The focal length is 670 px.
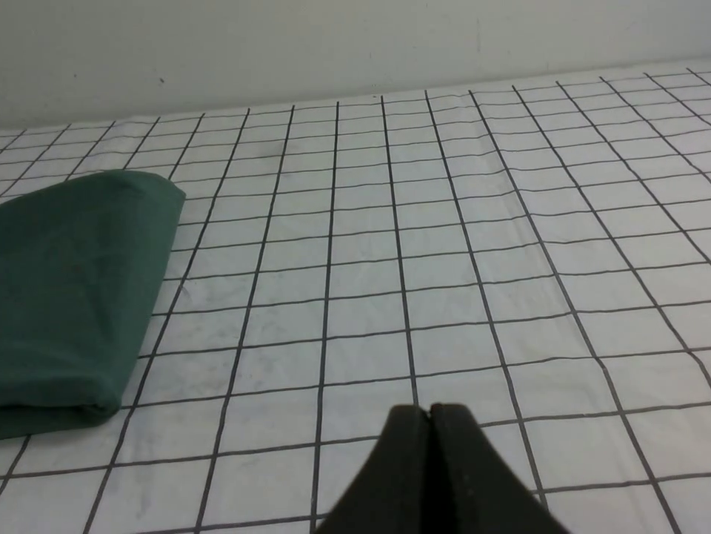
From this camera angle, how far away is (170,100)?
30.18 inches

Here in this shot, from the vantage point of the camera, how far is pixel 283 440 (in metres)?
0.325

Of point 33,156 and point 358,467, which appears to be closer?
point 358,467

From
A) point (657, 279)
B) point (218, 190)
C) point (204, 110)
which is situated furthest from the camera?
point (204, 110)

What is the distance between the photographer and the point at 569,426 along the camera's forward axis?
30.7 centimetres

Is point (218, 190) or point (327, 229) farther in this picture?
point (218, 190)

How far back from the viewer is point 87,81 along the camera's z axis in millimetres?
754

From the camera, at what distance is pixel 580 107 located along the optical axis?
2.182 ft

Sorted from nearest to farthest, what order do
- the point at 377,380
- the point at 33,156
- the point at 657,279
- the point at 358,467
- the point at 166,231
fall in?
the point at 358,467, the point at 377,380, the point at 657,279, the point at 166,231, the point at 33,156

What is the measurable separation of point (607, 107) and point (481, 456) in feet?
2.097

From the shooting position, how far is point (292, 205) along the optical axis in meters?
0.543

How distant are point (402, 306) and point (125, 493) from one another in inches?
7.17

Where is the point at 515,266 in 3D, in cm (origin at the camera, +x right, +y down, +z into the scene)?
(10.5, 0.0, 43.5)

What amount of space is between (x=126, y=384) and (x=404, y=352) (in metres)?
0.152

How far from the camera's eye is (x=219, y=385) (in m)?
0.365

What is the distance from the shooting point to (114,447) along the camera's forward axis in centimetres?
33.5

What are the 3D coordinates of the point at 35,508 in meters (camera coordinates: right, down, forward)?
(-0.141, 0.107, 0.308)

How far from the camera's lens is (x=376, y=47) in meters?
0.741

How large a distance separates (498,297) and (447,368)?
7.4 cm

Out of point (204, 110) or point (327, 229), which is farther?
point (204, 110)

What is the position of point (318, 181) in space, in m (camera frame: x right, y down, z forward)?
(-0.031, -0.073, 0.577)

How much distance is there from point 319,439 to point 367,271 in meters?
0.150

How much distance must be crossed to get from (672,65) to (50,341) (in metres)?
0.694
